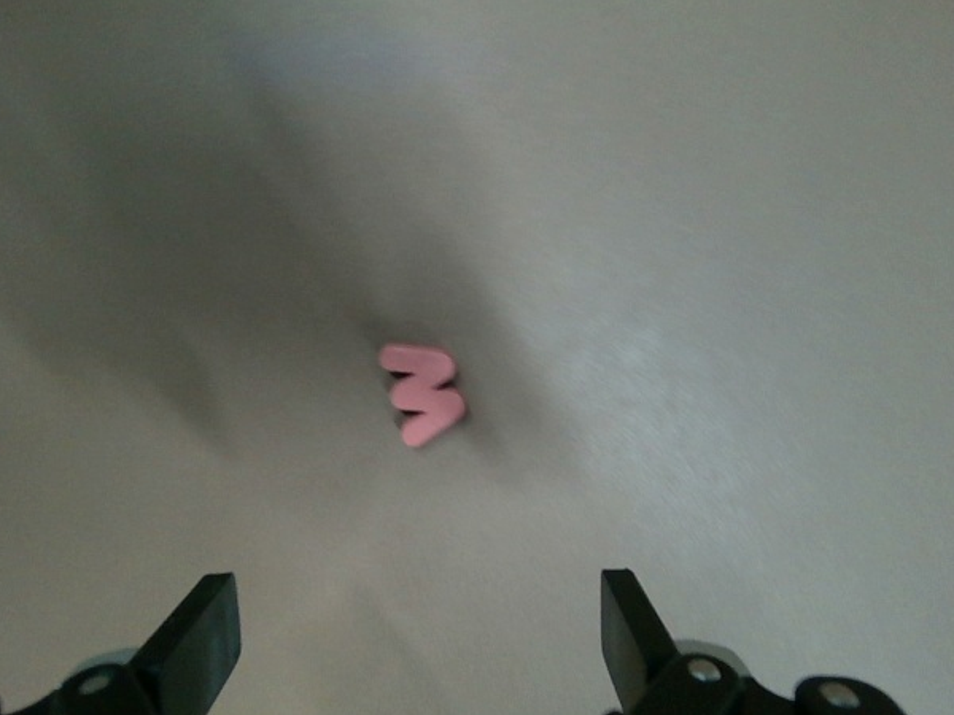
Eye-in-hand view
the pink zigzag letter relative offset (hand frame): Right: 1 millimeter, then up: 50 millimeters, then forward: 52 millimeters.
